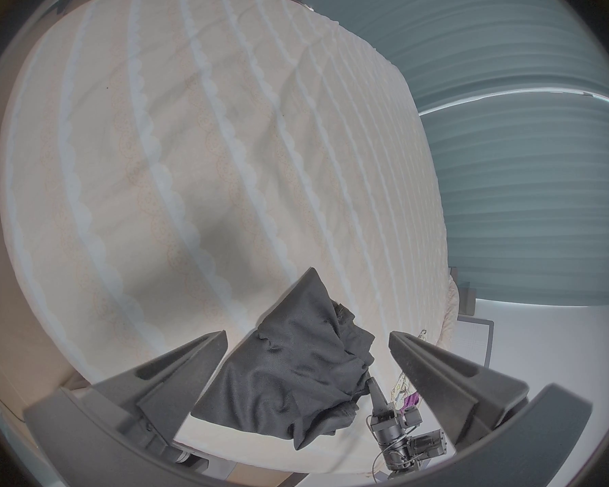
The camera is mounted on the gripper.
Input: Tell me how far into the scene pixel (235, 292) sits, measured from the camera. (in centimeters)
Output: 16.3
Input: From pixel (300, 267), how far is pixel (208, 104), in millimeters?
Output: 215
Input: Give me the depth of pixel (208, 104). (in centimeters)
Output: 14.4
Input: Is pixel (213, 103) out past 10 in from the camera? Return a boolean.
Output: false
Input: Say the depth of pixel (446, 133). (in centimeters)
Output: 95.0
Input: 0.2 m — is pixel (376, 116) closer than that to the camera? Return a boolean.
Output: false
